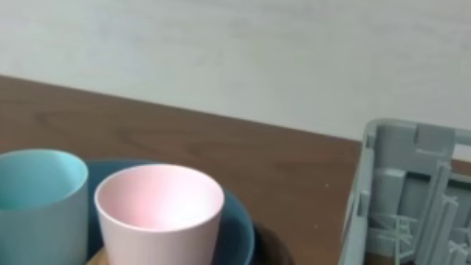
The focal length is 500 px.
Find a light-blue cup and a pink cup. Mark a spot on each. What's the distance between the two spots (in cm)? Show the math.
Light-blue cup: at (25, 188), depth ~ 33.2 cm
Pink cup: at (160, 199), depth ~ 32.7 cm
Offset across the image ~ 9.1 cm
Depth offset = 33.2 - 32.7 = 0.5 cm
Straight-line distance = sqrt(offset across the image**2 + depth offset**2) = sqrt(9.1**2 + 0.5**2) = 9.1 cm
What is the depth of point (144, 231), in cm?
26.3
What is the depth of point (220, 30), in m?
0.591
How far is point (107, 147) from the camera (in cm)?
54.2
